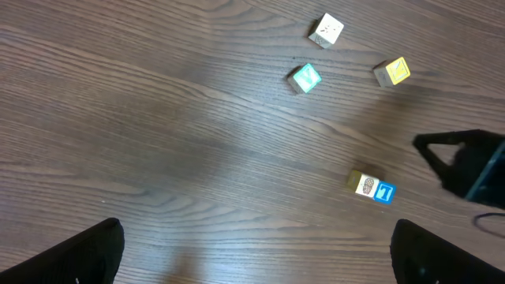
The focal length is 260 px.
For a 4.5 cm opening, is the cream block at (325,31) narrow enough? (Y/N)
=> Y
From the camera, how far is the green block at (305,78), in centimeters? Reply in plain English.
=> The z-distance from the camera to the green block at (305,78) is 34.1 cm.
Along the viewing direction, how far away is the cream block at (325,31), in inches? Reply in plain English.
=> The cream block at (325,31) is at a depth of 13.3 in.
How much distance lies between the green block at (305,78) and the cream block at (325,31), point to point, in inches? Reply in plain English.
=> As the crow flies, the green block at (305,78) to the cream block at (325,31) is 2.6 in.
